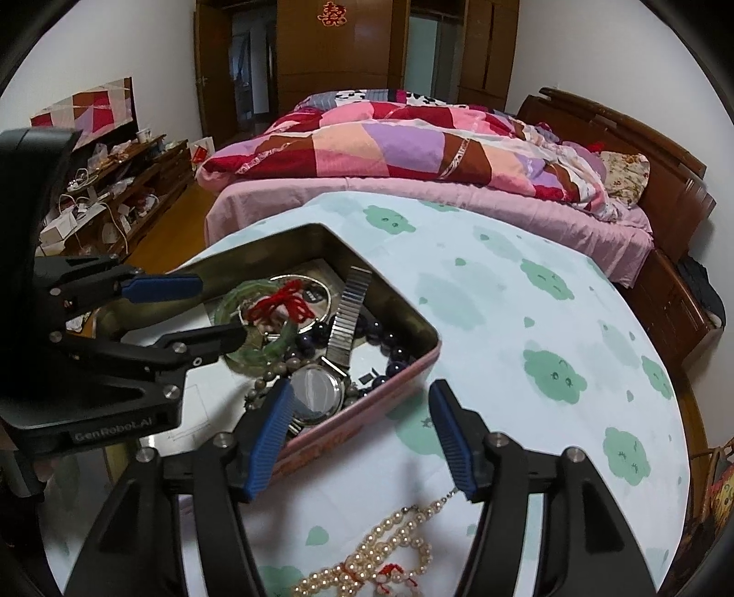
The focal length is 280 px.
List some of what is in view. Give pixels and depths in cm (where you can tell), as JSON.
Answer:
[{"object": "cloud-print tablecloth", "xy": [528, 299], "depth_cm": 23.3}, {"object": "cream pearl necklace", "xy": [390, 547]}, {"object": "steel wristwatch", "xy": [317, 391], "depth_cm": 14.6}]

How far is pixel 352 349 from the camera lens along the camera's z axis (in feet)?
0.64

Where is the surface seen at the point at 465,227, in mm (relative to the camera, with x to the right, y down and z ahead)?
(126, -101, 303)

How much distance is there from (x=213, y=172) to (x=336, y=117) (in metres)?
0.48

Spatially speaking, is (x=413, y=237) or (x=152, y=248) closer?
(x=413, y=237)

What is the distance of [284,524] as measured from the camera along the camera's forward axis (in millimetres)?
116

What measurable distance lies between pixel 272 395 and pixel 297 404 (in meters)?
0.04

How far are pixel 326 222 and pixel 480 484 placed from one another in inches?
11.20

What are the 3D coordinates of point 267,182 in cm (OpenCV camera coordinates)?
(-26.1, -37.7, 71.4)

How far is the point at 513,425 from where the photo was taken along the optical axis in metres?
0.16

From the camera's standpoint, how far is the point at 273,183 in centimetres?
71.2

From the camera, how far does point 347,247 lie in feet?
0.67

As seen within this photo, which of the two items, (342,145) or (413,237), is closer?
(413,237)

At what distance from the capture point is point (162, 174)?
1402 mm

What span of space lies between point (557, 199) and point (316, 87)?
106.01 inches

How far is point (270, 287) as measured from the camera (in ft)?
0.64

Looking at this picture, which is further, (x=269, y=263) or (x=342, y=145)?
(x=342, y=145)

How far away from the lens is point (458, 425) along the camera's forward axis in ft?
0.28
